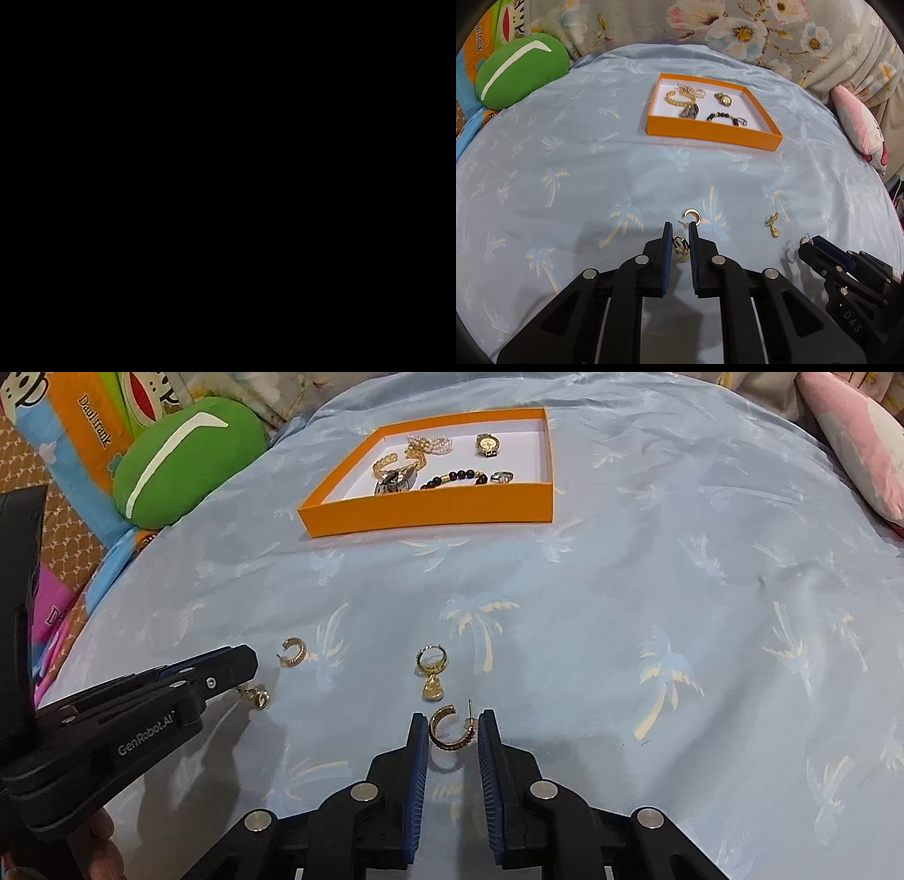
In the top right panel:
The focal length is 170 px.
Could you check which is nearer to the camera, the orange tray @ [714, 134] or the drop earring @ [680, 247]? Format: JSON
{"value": "drop earring"}
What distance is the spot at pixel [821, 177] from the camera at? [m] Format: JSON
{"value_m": 0.230}
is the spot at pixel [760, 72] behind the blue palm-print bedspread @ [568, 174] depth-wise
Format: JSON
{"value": true}
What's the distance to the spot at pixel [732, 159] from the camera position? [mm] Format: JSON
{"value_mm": 217}
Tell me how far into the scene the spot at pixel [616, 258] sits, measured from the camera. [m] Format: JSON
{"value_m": 0.125}
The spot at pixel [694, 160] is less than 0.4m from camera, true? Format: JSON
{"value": true}
